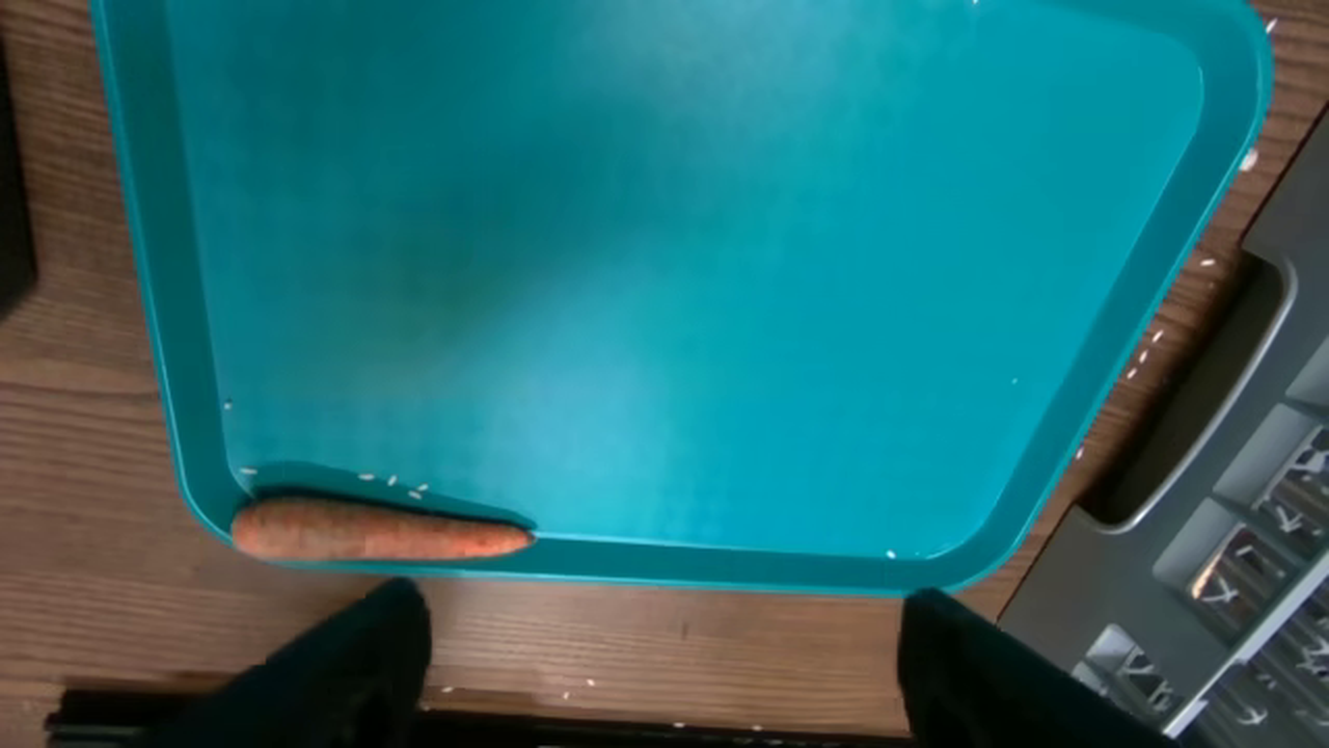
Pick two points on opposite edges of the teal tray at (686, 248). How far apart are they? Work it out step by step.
True size ≈ 41.2 cm
Edges: (142, 297), (1163, 297)
Size in pixels = 1163 - 142 = 1021 px
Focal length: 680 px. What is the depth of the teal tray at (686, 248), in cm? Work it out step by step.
Depth = focal length * true size / size in pixels = 680 * 41.2 / 1021 = 27.4 cm
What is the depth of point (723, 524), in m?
0.35
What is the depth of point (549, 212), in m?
0.26
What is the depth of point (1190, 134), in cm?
27.4
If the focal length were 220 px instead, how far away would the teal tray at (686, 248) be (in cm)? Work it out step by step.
Depth = focal length * true size / size in pixels = 220 * 41.2 / 1021 = 8.9 cm
